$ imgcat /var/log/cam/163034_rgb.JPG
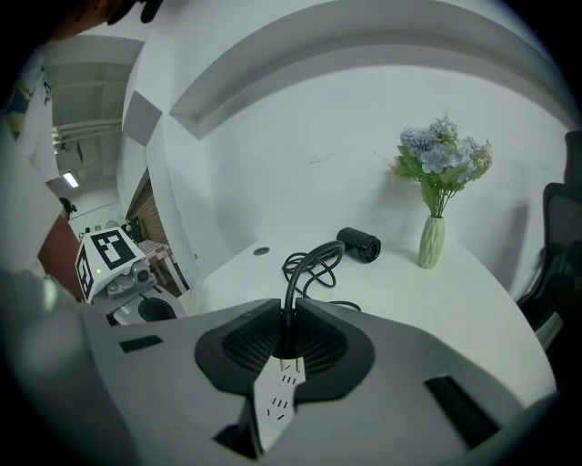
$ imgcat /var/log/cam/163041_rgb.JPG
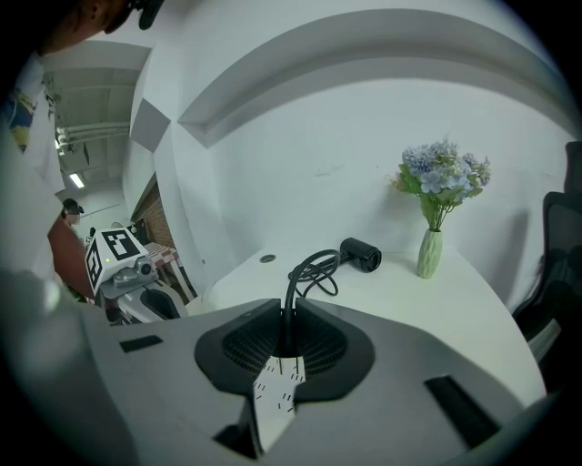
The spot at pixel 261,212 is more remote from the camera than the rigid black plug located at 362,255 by 254 mm.
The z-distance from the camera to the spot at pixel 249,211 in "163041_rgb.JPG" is 633 mm.
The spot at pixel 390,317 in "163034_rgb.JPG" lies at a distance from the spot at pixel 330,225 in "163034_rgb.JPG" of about 337 mm.
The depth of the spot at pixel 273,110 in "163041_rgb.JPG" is 432 mm.
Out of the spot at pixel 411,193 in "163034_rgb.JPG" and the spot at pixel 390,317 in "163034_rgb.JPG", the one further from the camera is the spot at pixel 411,193 in "163034_rgb.JPG".
